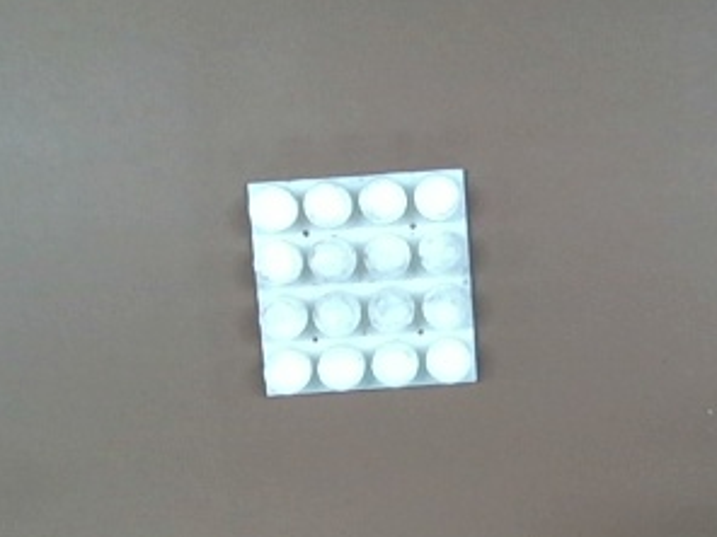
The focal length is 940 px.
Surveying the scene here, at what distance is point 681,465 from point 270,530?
0.260 m

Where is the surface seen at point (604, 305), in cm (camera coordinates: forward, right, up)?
(56.0, 15.0, -2.3)

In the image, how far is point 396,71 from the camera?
1.850 feet

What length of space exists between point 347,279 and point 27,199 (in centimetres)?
19.7

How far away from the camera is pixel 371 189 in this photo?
0.558 metres

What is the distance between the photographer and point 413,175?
0.562m

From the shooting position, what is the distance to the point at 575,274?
1.839ft

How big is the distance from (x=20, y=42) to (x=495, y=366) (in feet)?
1.113

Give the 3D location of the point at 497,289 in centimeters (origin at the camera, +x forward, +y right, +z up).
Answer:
(56.5, 8.5, -1.3)

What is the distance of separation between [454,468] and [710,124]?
26.0 centimetres

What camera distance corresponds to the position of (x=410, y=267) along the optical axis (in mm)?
561

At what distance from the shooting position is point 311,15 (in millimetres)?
566

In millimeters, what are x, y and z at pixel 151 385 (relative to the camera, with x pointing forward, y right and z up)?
(584, -125, -73)

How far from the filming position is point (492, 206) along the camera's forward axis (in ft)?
1.847

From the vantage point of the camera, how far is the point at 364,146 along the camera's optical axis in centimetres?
56.8

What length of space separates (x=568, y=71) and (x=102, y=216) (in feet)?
0.951

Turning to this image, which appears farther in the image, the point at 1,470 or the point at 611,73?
the point at 1,470

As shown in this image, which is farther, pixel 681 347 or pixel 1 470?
pixel 1 470

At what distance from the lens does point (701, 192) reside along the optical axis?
0.551 metres

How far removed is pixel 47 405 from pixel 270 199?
188 millimetres
